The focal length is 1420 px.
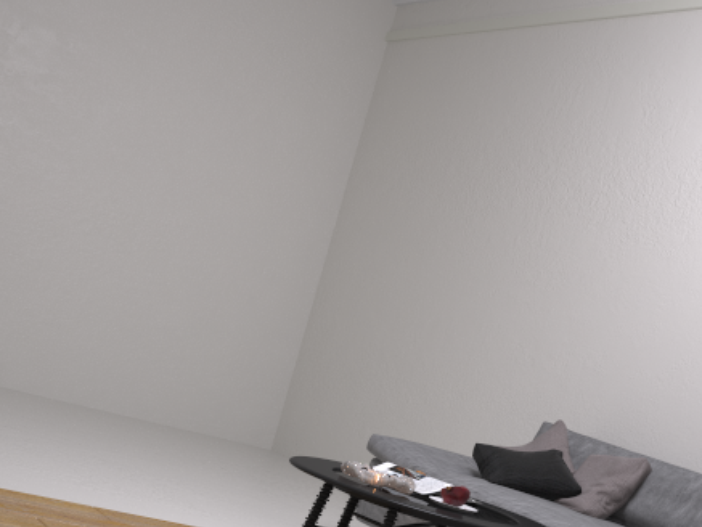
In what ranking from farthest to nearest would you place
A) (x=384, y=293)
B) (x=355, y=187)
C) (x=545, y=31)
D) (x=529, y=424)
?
(x=355, y=187) > (x=384, y=293) > (x=545, y=31) > (x=529, y=424)

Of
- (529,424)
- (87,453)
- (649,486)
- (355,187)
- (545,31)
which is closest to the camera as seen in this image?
(649,486)

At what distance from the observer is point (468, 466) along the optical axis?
250 inches

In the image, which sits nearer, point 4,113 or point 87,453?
point 87,453

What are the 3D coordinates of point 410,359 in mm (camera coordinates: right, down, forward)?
(357, 575, 8520)

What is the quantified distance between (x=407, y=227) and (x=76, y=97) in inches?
86.9

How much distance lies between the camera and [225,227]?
9.48 metres

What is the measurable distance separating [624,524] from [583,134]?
2.44 metres

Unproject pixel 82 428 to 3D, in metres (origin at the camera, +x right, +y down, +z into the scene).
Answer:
(-1.49, 0.92, 7.89)

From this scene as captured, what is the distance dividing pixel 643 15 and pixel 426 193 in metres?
1.96

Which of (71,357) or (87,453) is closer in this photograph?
(87,453)

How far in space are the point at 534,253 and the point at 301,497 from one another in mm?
1821

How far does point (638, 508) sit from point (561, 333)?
1.61 meters

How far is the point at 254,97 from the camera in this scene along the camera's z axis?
9.49 meters

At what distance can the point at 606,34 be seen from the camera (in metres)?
7.71

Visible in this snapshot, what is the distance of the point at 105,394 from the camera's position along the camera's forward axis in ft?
30.1

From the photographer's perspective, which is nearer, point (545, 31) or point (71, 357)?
point (545, 31)

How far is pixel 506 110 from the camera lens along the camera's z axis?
8357mm

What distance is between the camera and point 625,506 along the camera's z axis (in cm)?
592

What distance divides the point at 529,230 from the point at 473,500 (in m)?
3.04

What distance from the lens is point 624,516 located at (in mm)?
5921

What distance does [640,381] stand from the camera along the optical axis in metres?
6.69

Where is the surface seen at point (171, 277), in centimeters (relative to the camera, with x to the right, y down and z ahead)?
(-118, 9, 933)
